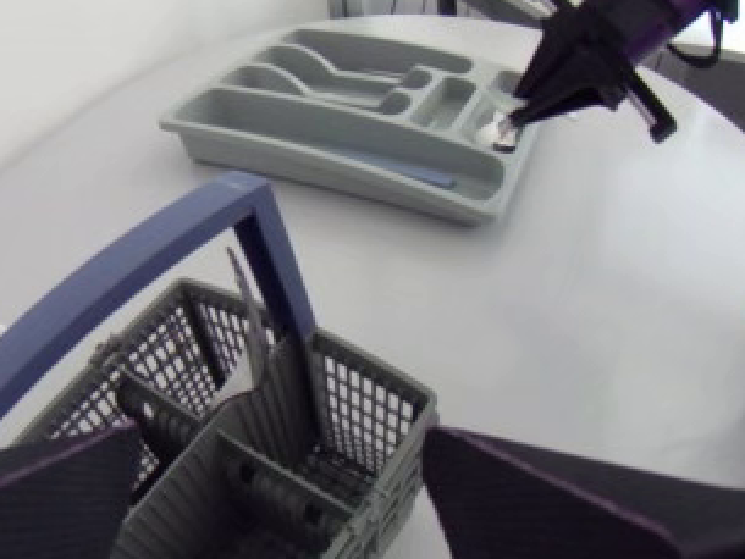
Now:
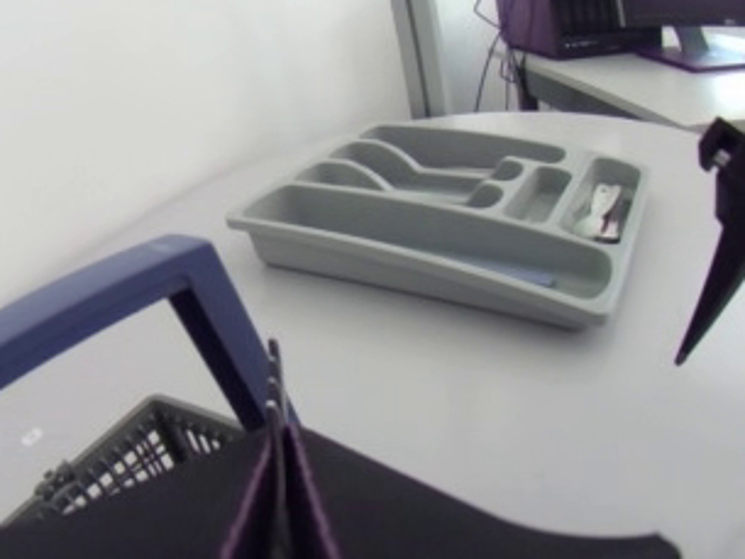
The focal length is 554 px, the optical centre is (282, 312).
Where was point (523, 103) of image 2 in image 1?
[441, 2]
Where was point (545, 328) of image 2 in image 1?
[444, 223]
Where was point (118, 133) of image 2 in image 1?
[48, 38]
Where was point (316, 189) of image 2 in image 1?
[240, 92]
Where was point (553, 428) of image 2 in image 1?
[447, 309]
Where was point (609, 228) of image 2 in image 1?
[507, 137]
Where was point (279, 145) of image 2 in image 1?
[200, 40]
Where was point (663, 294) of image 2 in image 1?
[551, 199]
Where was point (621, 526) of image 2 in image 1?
[502, 391]
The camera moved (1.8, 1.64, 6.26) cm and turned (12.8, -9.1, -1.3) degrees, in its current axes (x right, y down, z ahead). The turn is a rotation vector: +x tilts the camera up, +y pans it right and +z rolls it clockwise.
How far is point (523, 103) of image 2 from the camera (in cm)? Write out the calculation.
Same point in image 1: (441, 2)
Lens distortion: too large to triangulate
Depth ≈ 126.8 cm
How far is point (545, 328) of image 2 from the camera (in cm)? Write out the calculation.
Same point in image 1: (444, 223)
Lens distortion: too large to triangulate
Depth ≈ 37.3 cm
